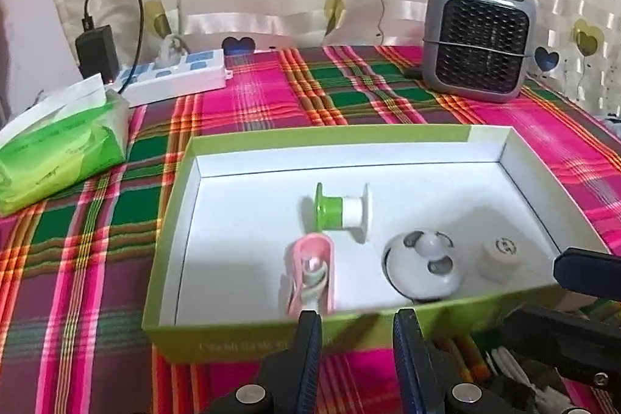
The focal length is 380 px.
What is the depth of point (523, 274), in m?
0.209
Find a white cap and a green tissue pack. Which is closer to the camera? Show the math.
White cap: pixel (500, 258), depth ≈ 19.2 cm
Green tissue pack: pixel (73, 135), depth ≈ 23.4 cm
Comparison: 19.2 < 23.4
Closer: white cap
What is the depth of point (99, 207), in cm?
22.8
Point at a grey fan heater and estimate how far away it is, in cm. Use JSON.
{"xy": [479, 24], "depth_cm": 32.8}
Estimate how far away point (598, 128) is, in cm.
38.1
